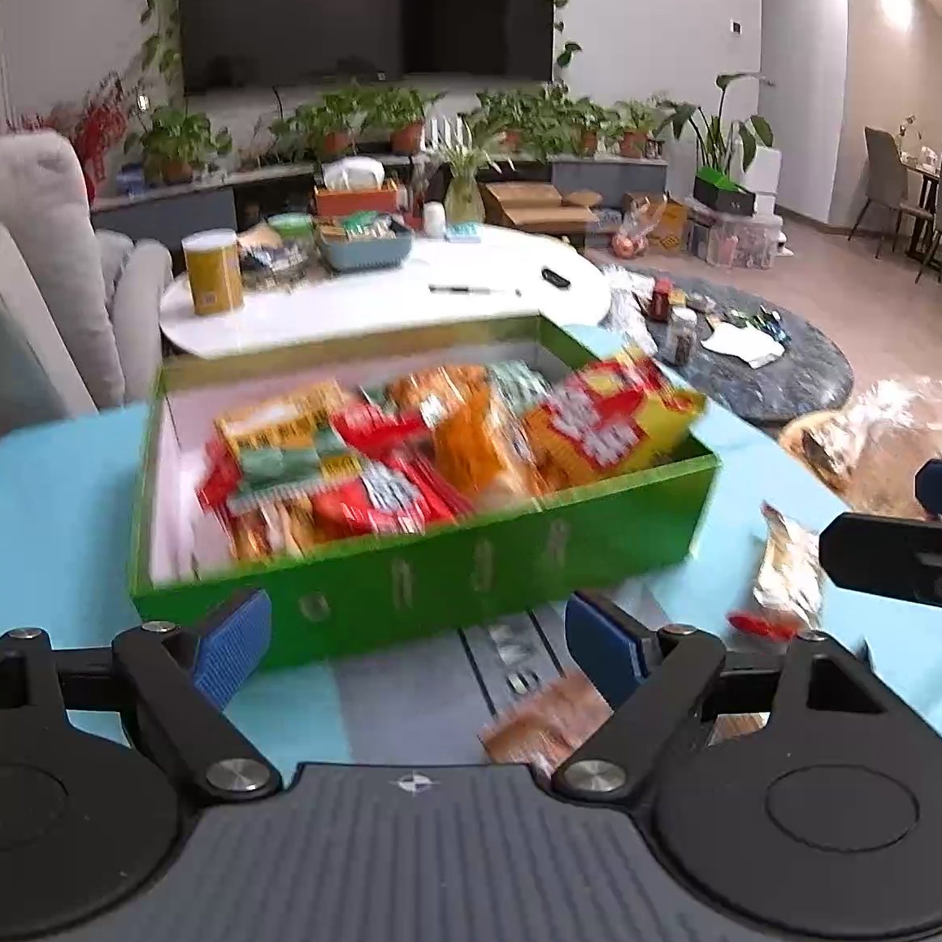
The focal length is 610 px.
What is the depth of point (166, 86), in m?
1.902
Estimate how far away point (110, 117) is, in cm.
183.3
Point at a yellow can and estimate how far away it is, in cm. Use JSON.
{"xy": [213, 250], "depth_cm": 83.3}
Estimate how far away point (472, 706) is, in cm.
24.8
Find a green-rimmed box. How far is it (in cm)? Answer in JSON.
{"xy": [358, 595], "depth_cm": 24.9}
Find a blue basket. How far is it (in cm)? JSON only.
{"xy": [366, 254], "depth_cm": 100.9}
